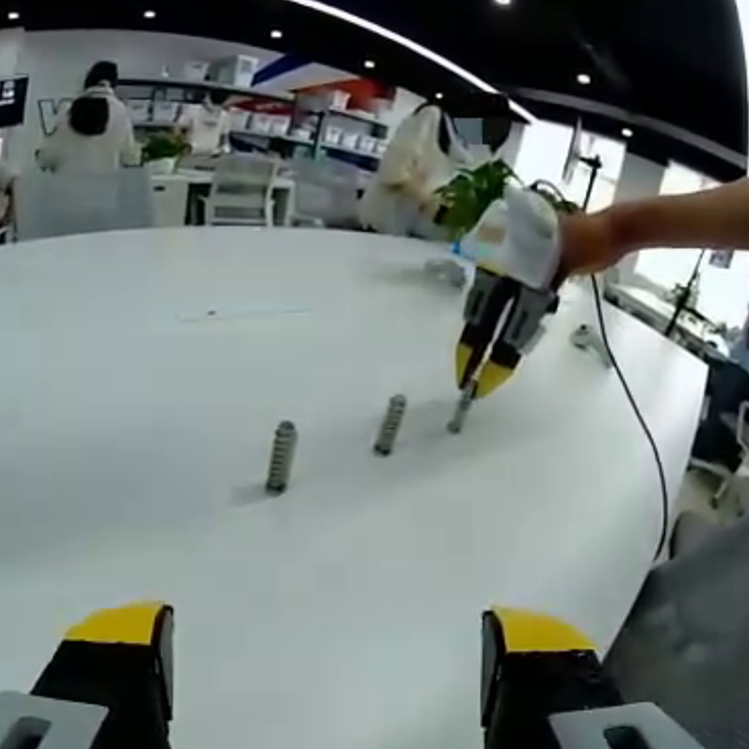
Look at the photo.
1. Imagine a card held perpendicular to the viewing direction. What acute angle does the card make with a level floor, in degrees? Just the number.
64
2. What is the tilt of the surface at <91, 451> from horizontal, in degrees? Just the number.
0
